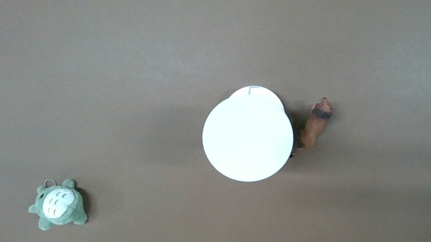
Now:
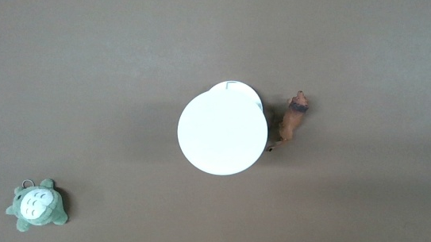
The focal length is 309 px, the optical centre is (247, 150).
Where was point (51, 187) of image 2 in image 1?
[72, 187]
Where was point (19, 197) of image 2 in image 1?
[42, 196]
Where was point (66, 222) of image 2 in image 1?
[85, 222]
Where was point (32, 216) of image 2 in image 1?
[54, 215]
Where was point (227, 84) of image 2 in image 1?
[249, 89]
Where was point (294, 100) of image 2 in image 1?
[318, 106]
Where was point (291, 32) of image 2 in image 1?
[316, 38]
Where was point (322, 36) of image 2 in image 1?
[347, 43]
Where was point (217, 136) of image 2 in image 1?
[242, 142]
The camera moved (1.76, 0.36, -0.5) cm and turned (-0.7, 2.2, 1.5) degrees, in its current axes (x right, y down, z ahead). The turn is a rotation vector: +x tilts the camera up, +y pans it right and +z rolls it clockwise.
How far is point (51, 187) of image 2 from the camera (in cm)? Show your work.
Match in image 1: (72, 187)
Lens distortion: small
With the camera's turn undone = (72, 187) rotated by (0.7, -2.2, -1.5) degrees = (57, 189)
Shift in x = 57 − 51 = 6 px, too small to triangulate
Estimated depth ≈ 64.1 cm
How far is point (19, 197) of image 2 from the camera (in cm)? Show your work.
Match in image 1: (42, 196)
Lens distortion: small
With the camera's turn undone = (42, 196) rotated by (0.7, -2.2, -1.5) degrees = (26, 199)
Shift in x = 26 − 19 = 7 px, too small to triangulate
Estimated depth ≈ 63.3 cm
